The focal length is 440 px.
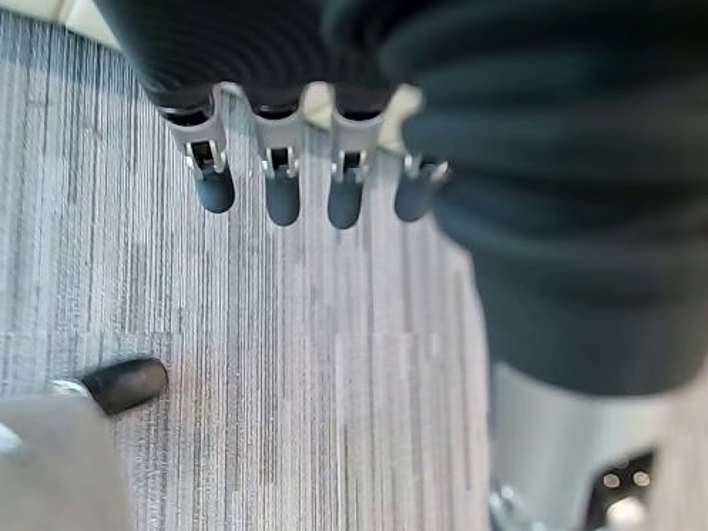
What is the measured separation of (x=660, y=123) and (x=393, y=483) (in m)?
0.968

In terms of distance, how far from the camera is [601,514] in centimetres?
7.1

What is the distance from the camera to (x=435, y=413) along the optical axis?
100.4 cm

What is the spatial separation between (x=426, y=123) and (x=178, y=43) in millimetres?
42

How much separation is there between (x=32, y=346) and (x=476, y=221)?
623 millimetres

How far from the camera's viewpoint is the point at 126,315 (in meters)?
0.593

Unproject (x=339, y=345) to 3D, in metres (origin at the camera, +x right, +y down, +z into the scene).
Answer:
(-0.027, 0.149, 0.820)

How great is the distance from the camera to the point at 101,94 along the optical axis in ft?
1.985

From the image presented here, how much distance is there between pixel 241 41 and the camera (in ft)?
0.236

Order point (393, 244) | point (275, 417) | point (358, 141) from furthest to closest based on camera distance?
point (393, 244) → point (275, 417) → point (358, 141)

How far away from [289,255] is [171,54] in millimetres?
689

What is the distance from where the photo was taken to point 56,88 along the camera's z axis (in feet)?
1.881

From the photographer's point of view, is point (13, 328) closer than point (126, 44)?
No

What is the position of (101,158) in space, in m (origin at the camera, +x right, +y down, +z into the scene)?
(-0.334, -0.141, 0.597)

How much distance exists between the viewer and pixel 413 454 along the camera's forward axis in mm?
944

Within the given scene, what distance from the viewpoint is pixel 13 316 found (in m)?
0.521

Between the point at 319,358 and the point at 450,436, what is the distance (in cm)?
45.5

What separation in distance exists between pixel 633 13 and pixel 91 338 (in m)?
0.646

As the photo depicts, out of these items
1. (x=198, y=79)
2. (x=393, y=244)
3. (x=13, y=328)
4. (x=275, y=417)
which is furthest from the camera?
(x=393, y=244)

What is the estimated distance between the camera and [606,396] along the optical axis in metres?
0.061

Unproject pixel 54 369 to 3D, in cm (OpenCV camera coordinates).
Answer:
(-36.6, 12.8, 53.8)

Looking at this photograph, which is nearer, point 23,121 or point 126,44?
point 126,44
